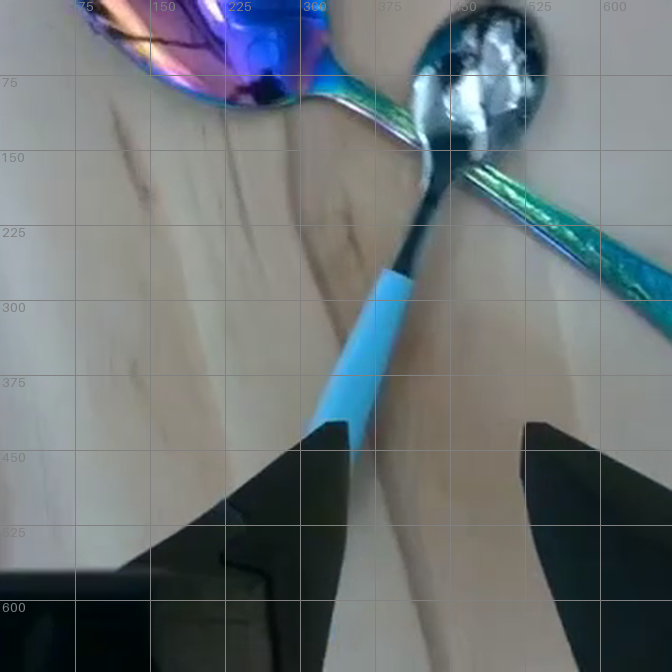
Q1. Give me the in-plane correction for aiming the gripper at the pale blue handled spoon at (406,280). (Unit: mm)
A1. left: 5 mm and up: 21 mm

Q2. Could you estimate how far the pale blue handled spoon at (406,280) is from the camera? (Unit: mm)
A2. 141 mm

